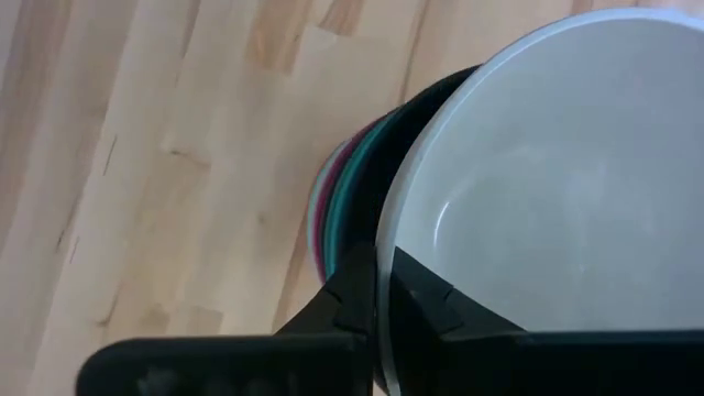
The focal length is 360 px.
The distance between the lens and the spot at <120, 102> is 0.290 m.
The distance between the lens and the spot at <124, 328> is 0.300 m.
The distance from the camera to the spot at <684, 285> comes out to 0.135 m.
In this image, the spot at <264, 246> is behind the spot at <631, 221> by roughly 0.179 m.
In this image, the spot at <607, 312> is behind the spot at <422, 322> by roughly 0.069 m.
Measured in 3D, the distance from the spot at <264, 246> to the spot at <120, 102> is 0.167 m.
